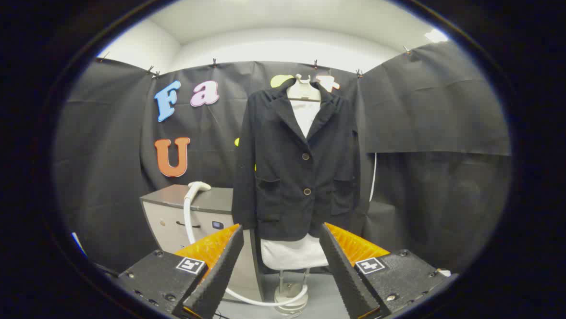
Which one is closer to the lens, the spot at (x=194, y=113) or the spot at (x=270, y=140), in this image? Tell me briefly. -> The spot at (x=270, y=140), I think.
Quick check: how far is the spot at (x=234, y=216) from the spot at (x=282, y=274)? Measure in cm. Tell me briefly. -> 63.7 centimetres or so.
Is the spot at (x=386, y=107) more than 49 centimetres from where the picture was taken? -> yep
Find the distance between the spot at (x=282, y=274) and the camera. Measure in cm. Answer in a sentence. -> It's 67.3 centimetres away.
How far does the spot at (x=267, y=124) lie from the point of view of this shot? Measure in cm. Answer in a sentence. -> I'd estimate 48.5 centimetres.
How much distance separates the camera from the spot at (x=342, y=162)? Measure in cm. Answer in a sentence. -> Its depth is about 50.9 centimetres.
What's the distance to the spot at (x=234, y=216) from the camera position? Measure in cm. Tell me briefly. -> Roughly 45.3 centimetres.
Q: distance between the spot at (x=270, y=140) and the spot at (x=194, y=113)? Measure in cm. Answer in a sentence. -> The distance is about 72.5 centimetres.
